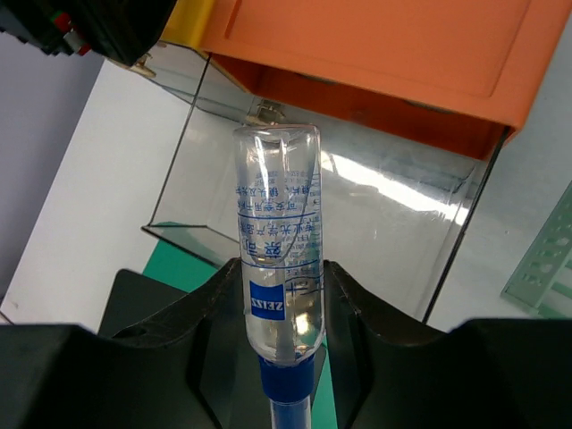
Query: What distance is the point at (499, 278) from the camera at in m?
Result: 0.338 meters
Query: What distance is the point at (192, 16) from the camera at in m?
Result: 0.195 meters
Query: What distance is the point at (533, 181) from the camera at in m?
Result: 0.334 meters
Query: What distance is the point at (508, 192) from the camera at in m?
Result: 0.340 meters
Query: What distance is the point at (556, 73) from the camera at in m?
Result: 0.333 meters
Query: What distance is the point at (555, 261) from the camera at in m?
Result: 0.262 meters
